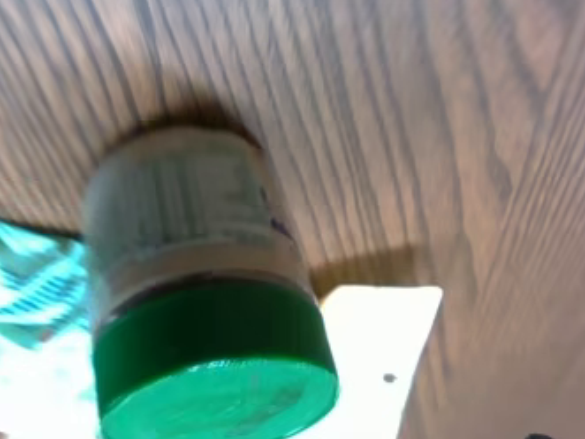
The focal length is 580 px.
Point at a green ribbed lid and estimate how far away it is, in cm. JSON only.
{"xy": [214, 363], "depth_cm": 13.1}
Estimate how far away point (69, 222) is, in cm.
20.6
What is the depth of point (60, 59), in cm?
15.5
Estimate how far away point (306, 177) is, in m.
0.208
